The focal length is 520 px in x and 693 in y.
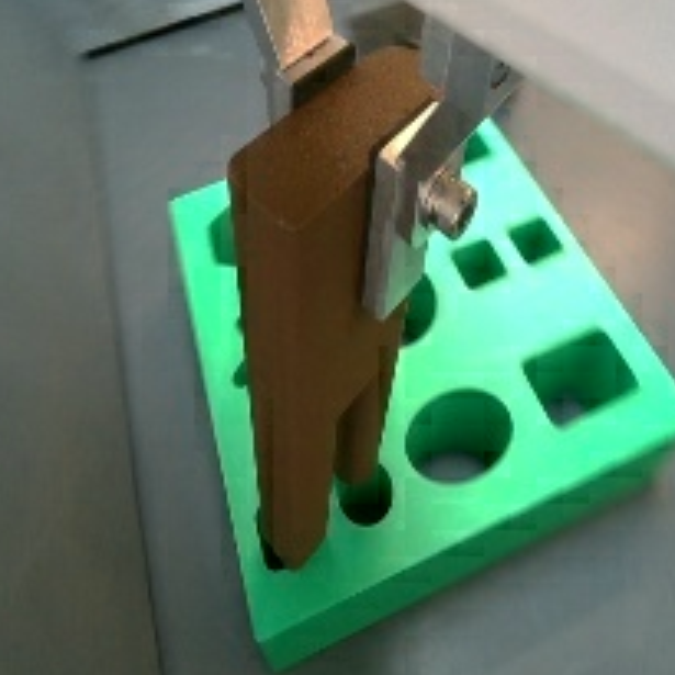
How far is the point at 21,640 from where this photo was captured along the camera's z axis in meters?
0.21

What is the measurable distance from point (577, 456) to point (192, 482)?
21.4 centimetres

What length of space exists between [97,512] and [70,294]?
0.12m

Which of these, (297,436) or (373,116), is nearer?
(373,116)

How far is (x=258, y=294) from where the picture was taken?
5.24 inches

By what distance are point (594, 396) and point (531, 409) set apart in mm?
69

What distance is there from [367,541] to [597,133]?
36.0 centimetres

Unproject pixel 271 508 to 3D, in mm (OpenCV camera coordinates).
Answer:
(-26, 50, 199)

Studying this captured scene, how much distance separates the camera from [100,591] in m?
0.25

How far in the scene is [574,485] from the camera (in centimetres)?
25.3

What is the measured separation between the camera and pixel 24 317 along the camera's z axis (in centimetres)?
30.3

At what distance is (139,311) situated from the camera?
14.70 inches

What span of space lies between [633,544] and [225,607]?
225mm

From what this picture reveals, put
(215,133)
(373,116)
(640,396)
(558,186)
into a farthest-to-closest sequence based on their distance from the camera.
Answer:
1. (215,133)
2. (558,186)
3. (640,396)
4. (373,116)

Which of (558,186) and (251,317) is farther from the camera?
(558,186)

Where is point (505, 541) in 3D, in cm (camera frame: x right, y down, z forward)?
(8.6, 7.9, 26.7)

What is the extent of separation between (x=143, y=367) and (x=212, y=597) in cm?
13.4

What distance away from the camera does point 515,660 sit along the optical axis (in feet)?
0.86

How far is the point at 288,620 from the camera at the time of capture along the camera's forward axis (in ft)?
0.74

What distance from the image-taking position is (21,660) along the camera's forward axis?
210 mm

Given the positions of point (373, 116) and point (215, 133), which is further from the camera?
point (215, 133)

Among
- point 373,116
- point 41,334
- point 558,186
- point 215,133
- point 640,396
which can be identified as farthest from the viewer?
point 215,133

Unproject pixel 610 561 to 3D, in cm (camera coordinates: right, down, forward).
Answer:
(14.8, 9.1, 28.3)
